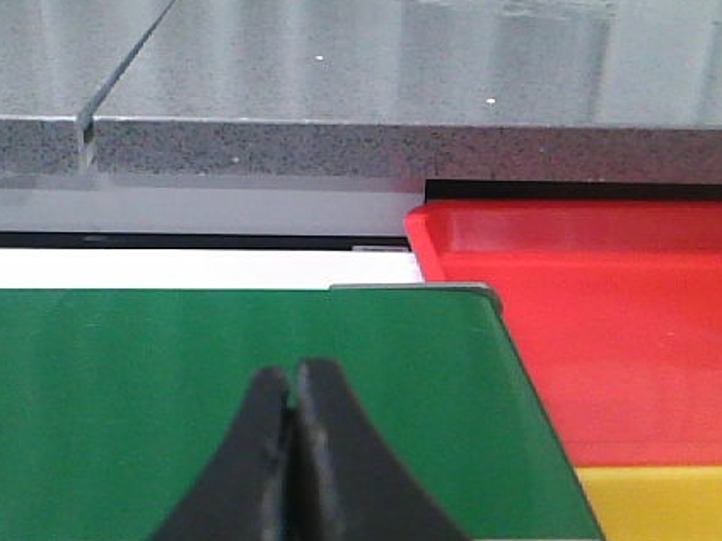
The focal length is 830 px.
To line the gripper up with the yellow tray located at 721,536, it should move 16.4 centimeters to the right and 16.3 centimeters down.
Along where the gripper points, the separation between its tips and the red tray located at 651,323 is 32.3 centimeters.
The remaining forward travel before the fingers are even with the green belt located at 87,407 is 15.6 centimeters.
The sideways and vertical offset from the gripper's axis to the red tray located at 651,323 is 20.5 centimeters to the right and 16.1 centimeters down.
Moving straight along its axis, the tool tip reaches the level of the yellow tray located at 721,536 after 15.8 centimeters.
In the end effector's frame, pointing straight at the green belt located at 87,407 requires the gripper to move down.
